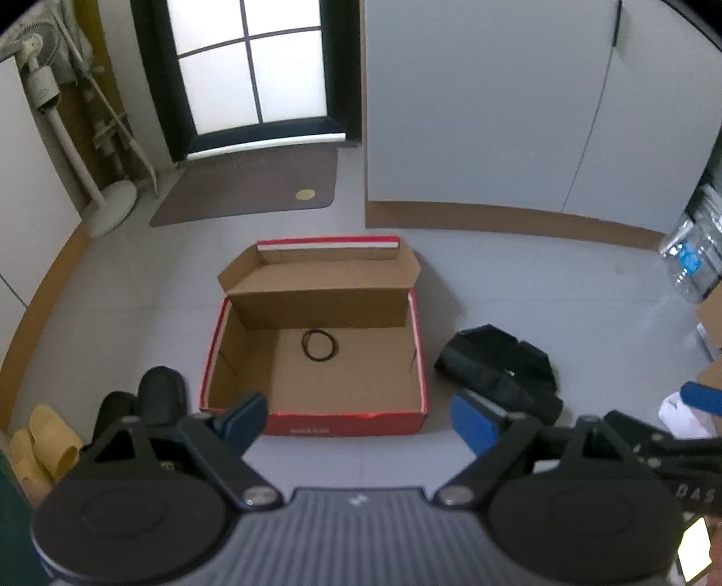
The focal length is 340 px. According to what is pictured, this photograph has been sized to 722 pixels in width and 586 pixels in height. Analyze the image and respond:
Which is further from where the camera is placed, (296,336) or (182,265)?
(182,265)

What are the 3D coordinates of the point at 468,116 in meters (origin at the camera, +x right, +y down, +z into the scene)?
(0.206, -0.359, 0.520)

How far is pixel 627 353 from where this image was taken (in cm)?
54.8

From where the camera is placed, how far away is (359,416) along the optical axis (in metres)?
0.40

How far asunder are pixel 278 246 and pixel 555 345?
60.0cm

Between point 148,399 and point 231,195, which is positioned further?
point 231,195

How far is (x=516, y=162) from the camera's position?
0.59 meters

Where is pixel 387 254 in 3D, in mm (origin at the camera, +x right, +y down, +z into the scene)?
(63, -116, 694)

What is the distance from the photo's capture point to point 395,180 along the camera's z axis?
2.125 feet

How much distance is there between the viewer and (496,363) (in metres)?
0.47

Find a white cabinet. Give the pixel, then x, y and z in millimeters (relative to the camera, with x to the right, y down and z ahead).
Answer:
[519, 104], at (303, -385, 483)

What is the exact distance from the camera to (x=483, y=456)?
0.07m

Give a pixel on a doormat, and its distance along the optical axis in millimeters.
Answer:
(253, 185), 923 millimeters

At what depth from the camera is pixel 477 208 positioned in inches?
27.76

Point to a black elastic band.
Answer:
(319, 345)

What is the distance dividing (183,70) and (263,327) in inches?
37.96

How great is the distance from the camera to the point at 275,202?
2.821 feet

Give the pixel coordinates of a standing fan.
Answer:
(73, 156)

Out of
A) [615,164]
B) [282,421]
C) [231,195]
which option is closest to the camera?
[282,421]

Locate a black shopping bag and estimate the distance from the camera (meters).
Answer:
[501,368], 0.467 meters

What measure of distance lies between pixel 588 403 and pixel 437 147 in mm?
564

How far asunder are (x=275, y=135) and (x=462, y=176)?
2.386 feet
